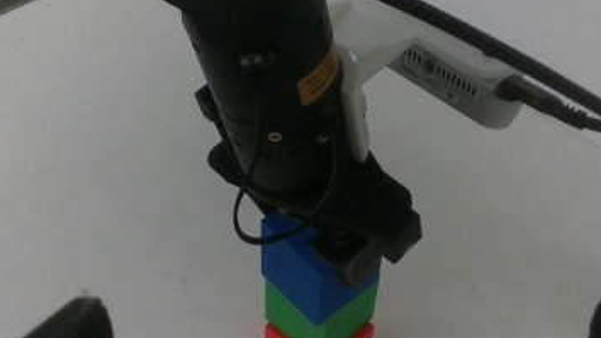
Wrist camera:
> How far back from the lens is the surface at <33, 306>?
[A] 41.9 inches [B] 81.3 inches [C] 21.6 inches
[C] 21.6 inches
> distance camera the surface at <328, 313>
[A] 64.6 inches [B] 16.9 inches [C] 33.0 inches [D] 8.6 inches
[B] 16.9 inches
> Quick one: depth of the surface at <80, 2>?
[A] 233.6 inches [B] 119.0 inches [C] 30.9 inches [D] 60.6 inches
[C] 30.9 inches
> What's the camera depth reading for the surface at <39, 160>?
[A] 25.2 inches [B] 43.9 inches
[A] 25.2 inches
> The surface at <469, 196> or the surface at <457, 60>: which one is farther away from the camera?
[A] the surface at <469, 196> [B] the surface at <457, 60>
[A] the surface at <469, 196>
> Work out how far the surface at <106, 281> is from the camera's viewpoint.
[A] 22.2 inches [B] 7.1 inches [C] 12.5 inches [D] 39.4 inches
[A] 22.2 inches
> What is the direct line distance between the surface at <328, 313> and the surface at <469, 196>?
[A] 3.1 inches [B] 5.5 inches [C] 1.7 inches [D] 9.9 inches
[D] 9.9 inches
